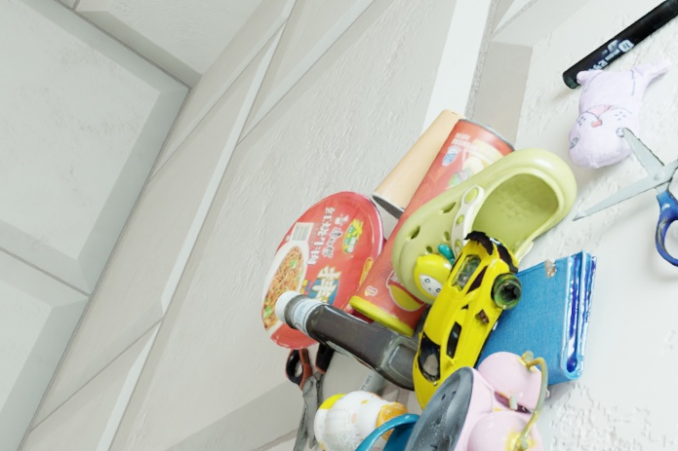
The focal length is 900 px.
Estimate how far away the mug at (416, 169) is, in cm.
96.7
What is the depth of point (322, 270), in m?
0.982
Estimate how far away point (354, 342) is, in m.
0.855
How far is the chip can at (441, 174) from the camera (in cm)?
89.0
